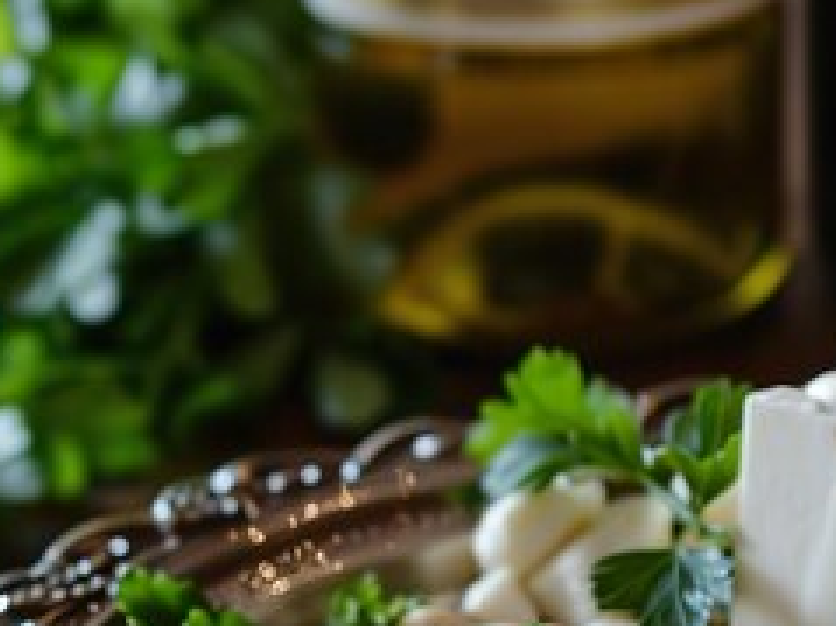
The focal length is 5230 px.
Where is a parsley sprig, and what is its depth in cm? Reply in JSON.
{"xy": [624, 456], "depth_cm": 81.8}
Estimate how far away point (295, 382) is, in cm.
100.6
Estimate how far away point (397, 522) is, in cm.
83.5
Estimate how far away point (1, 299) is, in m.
1.001
